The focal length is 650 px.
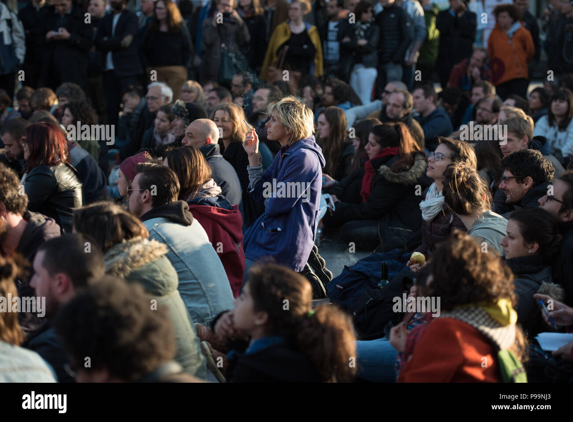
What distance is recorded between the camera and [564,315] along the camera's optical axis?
3396 mm

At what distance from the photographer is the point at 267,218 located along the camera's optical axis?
485 centimetres

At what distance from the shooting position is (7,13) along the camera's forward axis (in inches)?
387

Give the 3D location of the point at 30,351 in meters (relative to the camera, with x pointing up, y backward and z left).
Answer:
(-0.54, -2.50, 0.98)

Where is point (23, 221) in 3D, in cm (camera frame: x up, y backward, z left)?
(-6, -380, 153)

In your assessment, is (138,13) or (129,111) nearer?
(129,111)

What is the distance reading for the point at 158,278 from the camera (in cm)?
296

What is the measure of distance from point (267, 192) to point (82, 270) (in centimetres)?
240

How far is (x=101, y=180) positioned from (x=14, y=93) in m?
5.84

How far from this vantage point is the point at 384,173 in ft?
20.9

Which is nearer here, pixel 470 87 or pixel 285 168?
pixel 285 168

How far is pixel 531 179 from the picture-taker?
15.8 ft

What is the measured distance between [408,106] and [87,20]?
16.9 ft

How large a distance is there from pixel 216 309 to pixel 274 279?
1.22 meters

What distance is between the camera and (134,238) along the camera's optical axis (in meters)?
3.07

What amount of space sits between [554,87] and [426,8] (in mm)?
2748

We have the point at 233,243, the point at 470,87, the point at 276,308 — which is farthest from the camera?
the point at 470,87

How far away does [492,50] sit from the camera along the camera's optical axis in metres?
10.2

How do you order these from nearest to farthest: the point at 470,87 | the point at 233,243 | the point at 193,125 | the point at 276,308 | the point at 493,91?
the point at 276,308
the point at 233,243
the point at 193,125
the point at 493,91
the point at 470,87

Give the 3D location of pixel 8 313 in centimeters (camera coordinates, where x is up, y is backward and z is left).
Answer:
(-40, -255, 109)

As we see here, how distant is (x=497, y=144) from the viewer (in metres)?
6.36

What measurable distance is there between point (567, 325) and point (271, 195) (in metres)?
2.16

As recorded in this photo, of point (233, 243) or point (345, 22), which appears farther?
point (345, 22)
